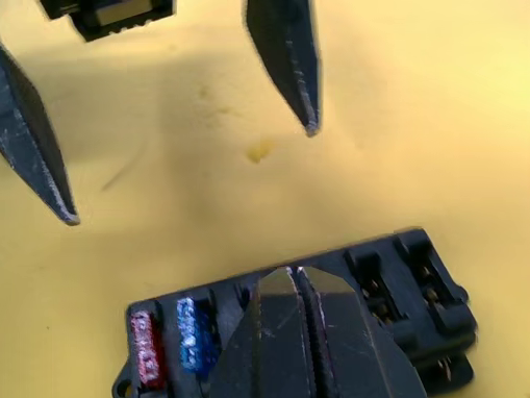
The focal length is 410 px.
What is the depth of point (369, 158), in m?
0.175
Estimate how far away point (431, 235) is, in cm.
15.1
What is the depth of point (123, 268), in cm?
14.6
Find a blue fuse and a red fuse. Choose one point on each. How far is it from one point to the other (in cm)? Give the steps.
Blue fuse: at (199, 353), depth ≈ 10.3 cm
Red fuse: at (148, 346), depth ≈ 10.6 cm
Gap in the image plane ≈ 1.4 cm
Depth gap = 10.6 − 10.3 = 0.3 cm
Distance = √(gap in the image plane² + depth gap²) = √(1.4² + 0.3²) = 1.4 cm
